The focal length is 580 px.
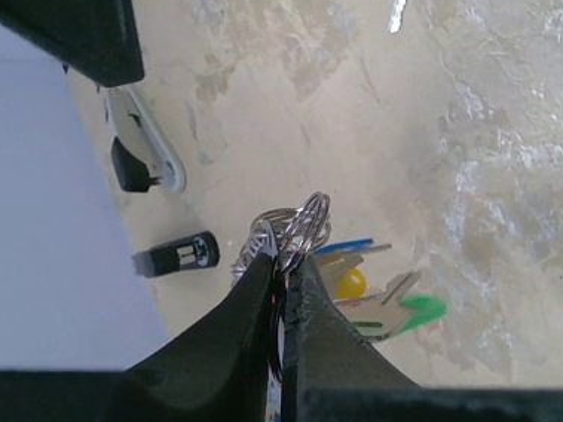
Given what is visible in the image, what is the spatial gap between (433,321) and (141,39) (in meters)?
0.449

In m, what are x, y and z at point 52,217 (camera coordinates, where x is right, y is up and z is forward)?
(-0.292, -0.008, 0.758)

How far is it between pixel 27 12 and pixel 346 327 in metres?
0.113

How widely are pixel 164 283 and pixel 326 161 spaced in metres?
0.350

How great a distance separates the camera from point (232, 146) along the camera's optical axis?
1.722 ft

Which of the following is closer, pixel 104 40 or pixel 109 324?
pixel 104 40

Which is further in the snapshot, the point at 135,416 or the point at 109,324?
the point at 109,324

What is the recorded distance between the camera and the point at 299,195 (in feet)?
1.505

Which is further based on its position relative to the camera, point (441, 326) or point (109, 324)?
point (109, 324)

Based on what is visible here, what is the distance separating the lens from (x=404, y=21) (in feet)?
1.126

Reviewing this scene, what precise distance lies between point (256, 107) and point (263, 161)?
0.045 m

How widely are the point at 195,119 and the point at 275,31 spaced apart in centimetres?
15.8

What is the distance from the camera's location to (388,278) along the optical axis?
0.396 metres

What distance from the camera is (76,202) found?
0.782 m

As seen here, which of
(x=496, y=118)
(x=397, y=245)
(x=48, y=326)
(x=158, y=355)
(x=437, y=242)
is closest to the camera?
(x=158, y=355)

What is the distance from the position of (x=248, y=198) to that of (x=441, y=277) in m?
0.214

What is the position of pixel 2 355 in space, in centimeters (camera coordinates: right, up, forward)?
(-30.0, -15.5, 64.8)

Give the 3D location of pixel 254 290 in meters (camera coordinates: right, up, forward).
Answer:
(-0.005, -0.015, 0.114)

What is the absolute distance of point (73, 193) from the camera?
78.7cm

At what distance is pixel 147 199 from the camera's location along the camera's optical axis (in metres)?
0.698

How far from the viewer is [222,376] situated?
0.243ft

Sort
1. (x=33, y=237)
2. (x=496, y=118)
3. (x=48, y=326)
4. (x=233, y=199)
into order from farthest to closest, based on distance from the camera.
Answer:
(x=33, y=237), (x=48, y=326), (x=233, y=199), (x=496, y=118)

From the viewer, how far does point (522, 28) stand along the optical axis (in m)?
0.284
